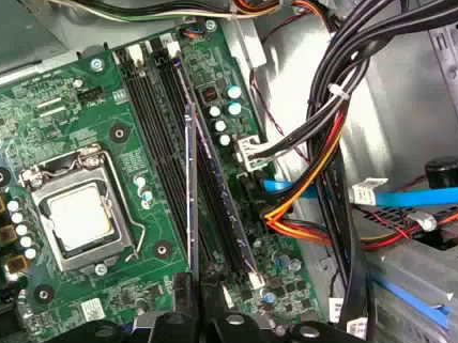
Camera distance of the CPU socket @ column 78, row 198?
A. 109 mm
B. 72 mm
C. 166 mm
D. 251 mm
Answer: D
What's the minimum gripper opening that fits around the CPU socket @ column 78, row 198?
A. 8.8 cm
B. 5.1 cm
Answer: B
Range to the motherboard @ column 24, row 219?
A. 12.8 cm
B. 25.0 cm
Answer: B
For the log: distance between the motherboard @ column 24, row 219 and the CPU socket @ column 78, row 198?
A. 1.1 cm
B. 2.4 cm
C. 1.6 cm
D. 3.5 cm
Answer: D
